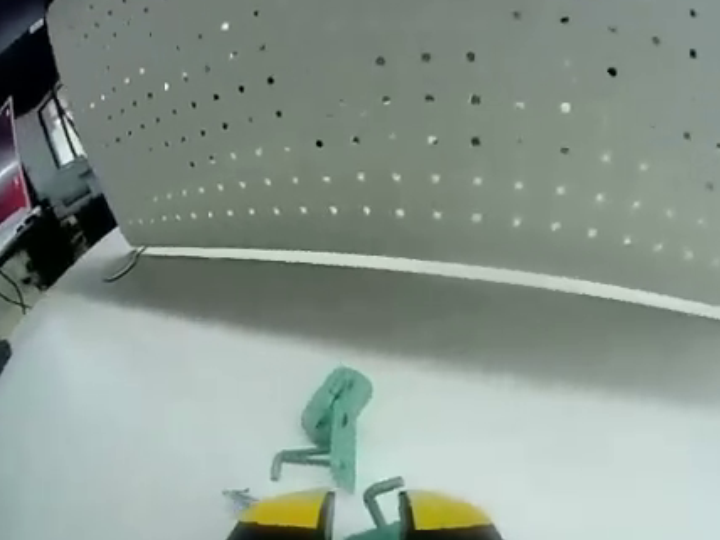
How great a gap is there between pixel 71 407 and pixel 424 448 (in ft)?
0.911

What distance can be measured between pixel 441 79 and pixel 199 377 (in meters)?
0.237

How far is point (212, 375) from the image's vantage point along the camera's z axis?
212 millimetres

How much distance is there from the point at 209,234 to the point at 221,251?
0.023m

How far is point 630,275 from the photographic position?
191 mm

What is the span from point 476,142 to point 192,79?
0.211 metres

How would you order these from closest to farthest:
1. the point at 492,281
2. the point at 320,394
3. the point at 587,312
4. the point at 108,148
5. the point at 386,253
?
1. the point at 320,394
2. the point at 587,312
3. the point at 492,281
4. the point at 386,253
5. the point at 108,148

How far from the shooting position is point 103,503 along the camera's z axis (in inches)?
5.38

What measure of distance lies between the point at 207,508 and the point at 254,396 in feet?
0.242

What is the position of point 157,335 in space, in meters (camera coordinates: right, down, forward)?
(-0.169, 0.049, 0.259)

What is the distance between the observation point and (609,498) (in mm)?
106

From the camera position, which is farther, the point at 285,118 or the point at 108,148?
the point at 108,148

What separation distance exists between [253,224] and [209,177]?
58mm

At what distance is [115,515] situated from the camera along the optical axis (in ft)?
0.429

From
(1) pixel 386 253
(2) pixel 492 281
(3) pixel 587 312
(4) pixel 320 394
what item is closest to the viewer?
(4) pixel 320 394

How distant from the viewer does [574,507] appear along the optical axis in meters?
0.109

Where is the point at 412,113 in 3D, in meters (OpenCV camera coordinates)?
(0.031, -0.093, 0.195)

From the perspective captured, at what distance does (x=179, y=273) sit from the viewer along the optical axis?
336 millimetres

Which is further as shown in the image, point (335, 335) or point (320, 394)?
point (335, 335)

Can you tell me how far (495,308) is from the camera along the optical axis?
21.9cm

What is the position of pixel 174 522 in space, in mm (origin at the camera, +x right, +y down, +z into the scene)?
(-98, 125, 129)

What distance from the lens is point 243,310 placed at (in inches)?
10.36

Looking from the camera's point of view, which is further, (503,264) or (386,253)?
(386,253)
